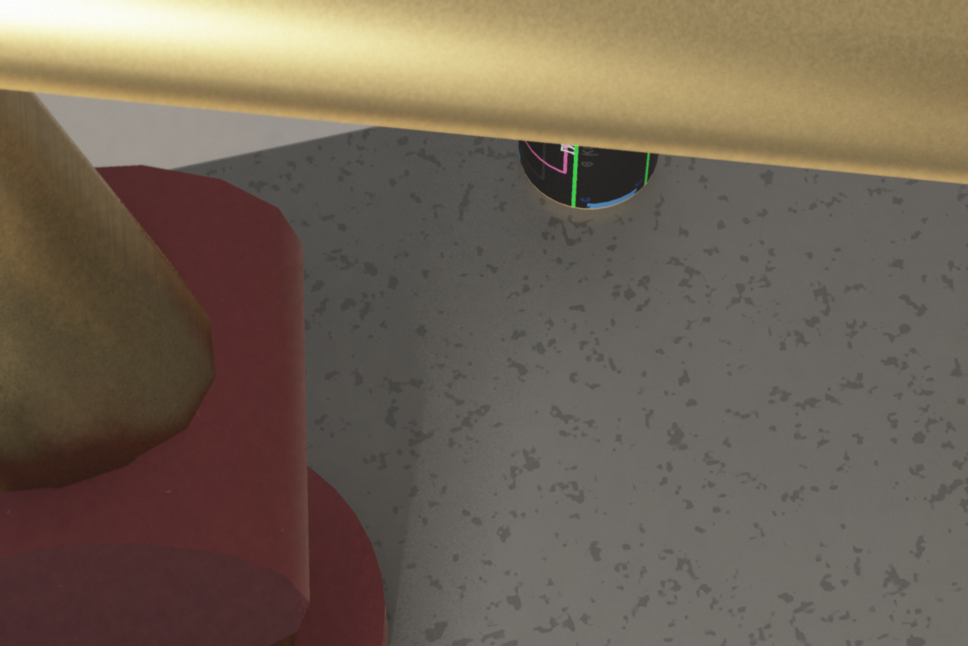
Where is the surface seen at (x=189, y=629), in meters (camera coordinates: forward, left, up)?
(0.675, 0.081, -0.084)

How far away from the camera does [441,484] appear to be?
34.47 inches

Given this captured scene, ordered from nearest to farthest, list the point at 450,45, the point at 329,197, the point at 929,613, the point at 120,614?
the point at 450,45
the point at 120,614
the point at 929,613
the point at 329,197

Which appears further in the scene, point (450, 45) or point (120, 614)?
point (120, 614)

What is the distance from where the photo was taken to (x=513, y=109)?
472 mm

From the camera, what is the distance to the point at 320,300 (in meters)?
0.909

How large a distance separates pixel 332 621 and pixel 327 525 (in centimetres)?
3.4

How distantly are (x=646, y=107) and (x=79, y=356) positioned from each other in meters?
0.174

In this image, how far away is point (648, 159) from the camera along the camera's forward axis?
0.909m

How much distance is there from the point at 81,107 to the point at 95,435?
122.7 centimetres

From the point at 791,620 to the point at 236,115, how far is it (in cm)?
102.3

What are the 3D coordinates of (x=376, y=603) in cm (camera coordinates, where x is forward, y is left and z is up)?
(82.0, 3.6, -9.3)

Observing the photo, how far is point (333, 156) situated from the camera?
3.071 feet

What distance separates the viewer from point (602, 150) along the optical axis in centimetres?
88.2

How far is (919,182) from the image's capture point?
0.929 meters

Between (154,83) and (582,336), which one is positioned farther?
(582,336)

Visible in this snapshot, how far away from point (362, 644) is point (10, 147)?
0.320m

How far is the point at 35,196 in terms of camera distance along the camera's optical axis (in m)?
0.546

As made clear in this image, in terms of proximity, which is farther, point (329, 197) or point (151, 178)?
point (329, 197)

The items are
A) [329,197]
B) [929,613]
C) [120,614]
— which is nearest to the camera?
[120,614]

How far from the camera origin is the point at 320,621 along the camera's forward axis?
81.6 centimetres

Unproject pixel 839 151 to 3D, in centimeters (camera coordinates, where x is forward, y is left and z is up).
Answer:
(49.6, -7.1, 3.4)
